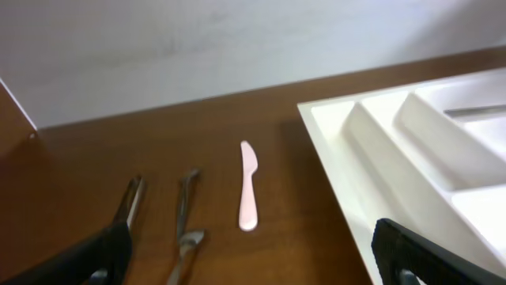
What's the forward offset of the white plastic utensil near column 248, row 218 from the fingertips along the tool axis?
164 mm along the approach axis.

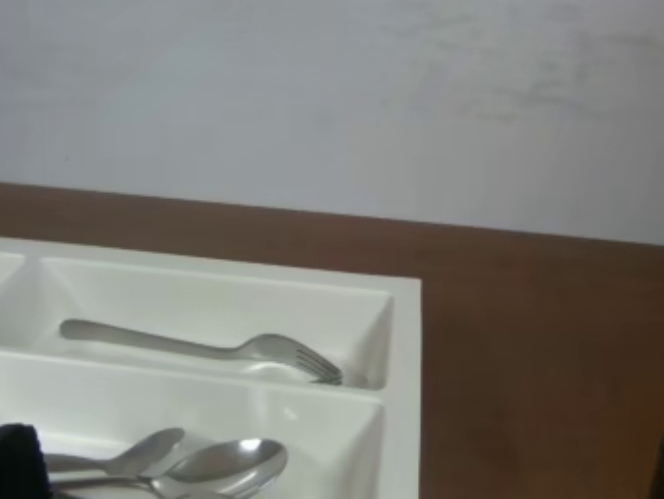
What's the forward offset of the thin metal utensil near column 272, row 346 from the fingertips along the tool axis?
271 mm along the approach axis.

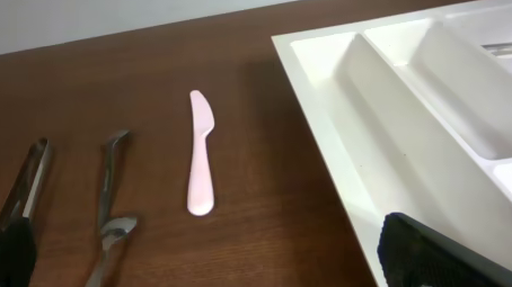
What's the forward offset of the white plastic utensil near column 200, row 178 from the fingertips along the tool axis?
190 mm along the approach axis.

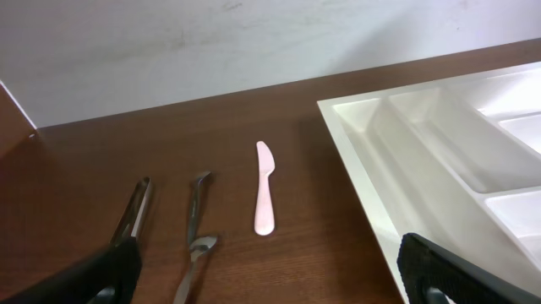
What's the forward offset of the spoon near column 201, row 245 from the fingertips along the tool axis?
147 mm along the approach axis.

